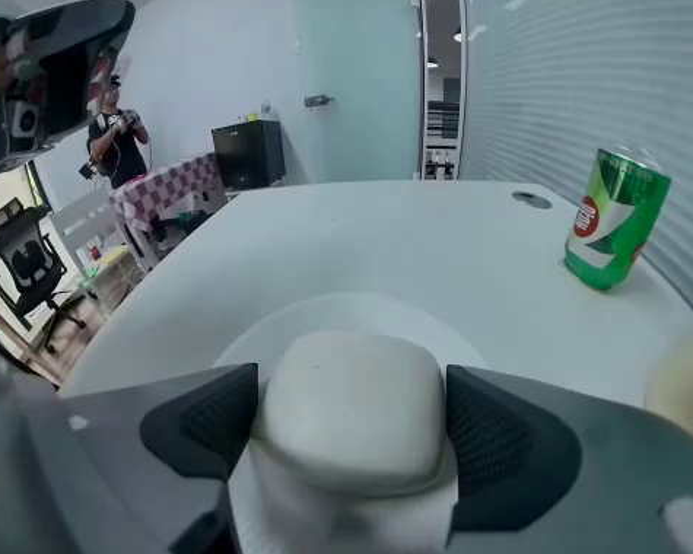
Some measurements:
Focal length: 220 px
In this picture, how far from the camera is the counter @ x=369, y=235?
Answer:
224 mm
In this picture, how far from the camera is the spot at x=261, y=185?
Answer:
1606 mm
In this picture, how far from the camera is the spot at x=232, y=185?
Answer:
1622 mm
